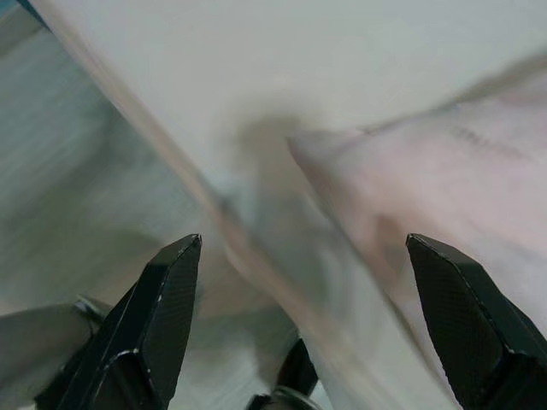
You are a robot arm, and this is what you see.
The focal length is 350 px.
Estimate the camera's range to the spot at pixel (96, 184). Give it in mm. 817 millimeters or so.
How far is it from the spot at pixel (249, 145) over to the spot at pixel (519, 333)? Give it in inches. approx 7.2 inches
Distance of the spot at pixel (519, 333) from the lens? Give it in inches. It's roughly 2.7 inches from the lens.
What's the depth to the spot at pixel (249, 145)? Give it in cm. It's about 22.6 centimeters away.
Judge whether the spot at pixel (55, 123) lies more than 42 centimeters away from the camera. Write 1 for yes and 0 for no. 1
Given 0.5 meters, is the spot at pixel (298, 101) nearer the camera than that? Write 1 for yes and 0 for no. 1
